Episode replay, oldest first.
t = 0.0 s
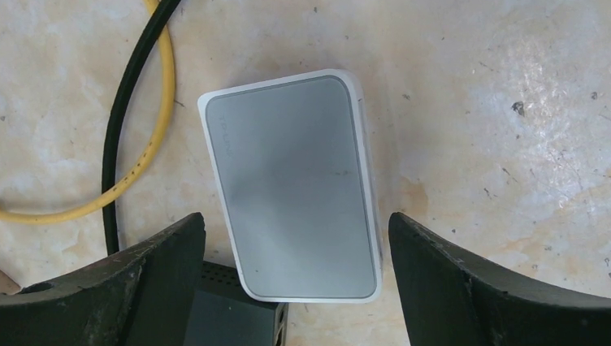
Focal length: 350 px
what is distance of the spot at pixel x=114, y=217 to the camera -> 20.7 cm
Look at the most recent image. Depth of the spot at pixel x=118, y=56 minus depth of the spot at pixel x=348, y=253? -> 3.4 cm
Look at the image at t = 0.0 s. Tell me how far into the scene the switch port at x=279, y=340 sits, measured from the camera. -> 19.1 cm
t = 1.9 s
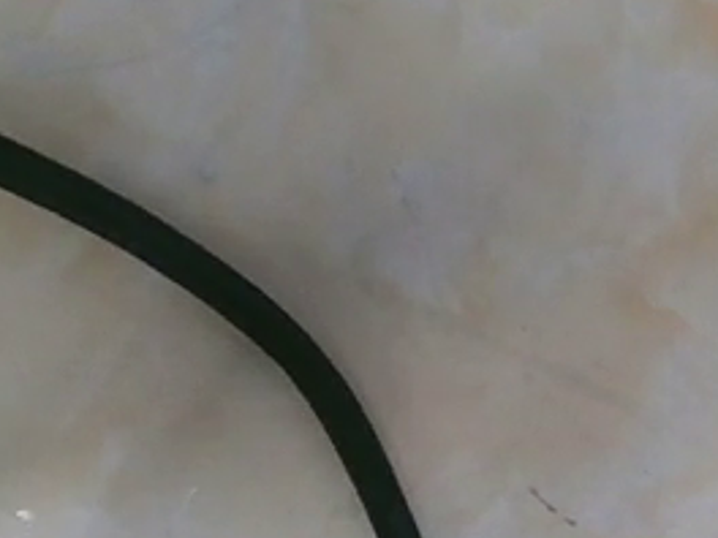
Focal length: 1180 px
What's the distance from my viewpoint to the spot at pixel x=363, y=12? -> 16.0 cm
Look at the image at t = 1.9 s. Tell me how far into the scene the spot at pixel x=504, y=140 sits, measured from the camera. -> 17.2 cm
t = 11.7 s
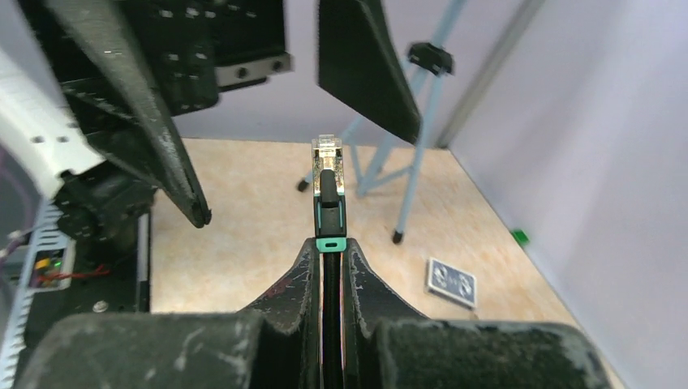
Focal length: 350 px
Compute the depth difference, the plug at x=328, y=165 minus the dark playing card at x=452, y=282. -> -46.9 cm
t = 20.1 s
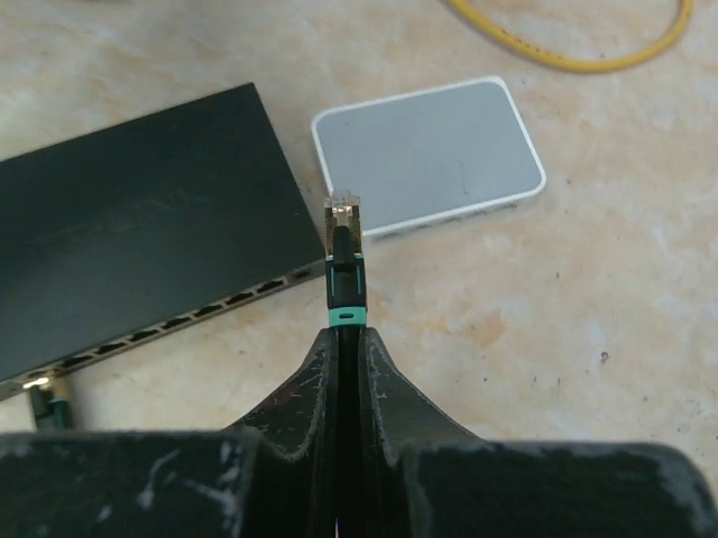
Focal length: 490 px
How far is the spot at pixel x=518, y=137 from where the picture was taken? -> 23.9 cm
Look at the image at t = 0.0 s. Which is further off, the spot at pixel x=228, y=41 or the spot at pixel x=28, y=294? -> The spot at pixel x=228, y=41
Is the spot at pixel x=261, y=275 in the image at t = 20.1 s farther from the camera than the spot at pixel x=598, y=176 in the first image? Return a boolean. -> True
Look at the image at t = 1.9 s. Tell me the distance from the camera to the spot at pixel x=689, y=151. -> 18.2 cm
